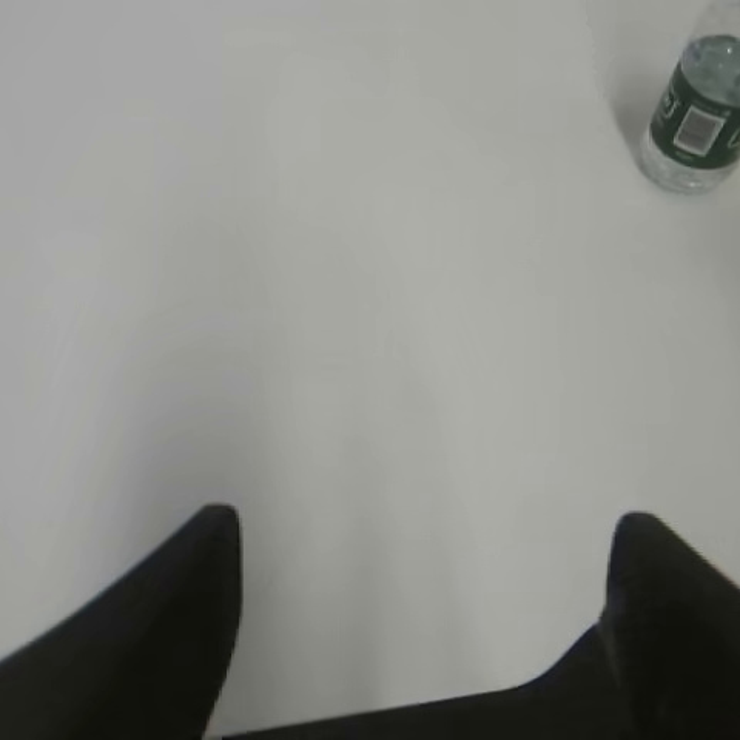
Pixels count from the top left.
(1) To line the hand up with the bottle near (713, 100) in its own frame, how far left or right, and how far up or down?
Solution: right 15.6 centimetres, up 4.7 centimetres
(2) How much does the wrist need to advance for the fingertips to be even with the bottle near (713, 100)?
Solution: approximately 33.7 centimetres
